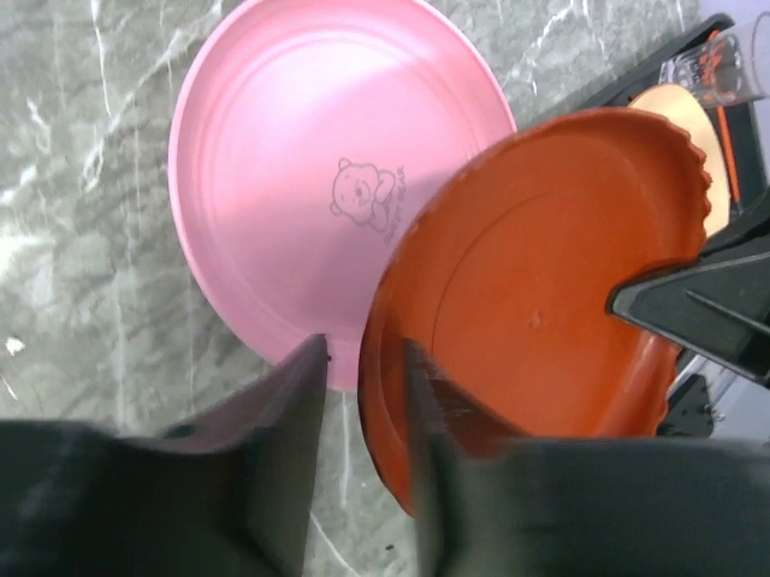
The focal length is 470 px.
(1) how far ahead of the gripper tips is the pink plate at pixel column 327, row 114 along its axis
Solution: Looks like 13.9 centimetres.
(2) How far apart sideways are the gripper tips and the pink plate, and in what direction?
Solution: About 2.4 centimetres to the left, I think.
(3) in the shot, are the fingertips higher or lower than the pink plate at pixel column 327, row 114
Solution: In the shot, the fingertips appear lower than the pink plate at pixel column 327, row 114.
